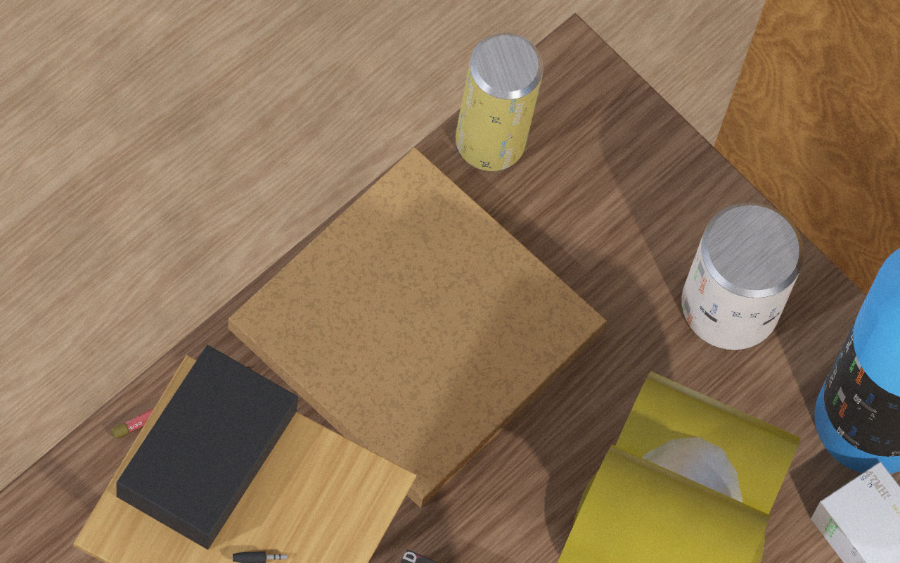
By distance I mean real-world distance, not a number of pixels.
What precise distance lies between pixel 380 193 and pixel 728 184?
265 mm

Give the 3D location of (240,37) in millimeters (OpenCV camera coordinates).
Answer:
(-206, -240, 3643)

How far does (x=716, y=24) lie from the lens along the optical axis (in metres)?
3.692

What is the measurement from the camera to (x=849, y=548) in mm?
2650

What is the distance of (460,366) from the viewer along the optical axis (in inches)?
105.79

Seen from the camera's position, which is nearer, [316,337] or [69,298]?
[316,337]

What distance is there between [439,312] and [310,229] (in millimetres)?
881

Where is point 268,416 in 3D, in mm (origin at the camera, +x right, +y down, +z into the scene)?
(-117, 88, 2399)

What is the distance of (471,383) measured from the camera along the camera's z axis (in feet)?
8.801

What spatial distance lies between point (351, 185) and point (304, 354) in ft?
3.028

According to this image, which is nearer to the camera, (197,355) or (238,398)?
(238,398)

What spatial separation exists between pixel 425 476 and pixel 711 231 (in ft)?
0.883

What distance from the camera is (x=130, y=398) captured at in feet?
8.789

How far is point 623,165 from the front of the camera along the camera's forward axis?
2782 mm

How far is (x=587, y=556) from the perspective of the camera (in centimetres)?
234.9

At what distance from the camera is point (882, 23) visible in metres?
3.163

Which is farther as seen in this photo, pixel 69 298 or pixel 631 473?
pixel 69 298
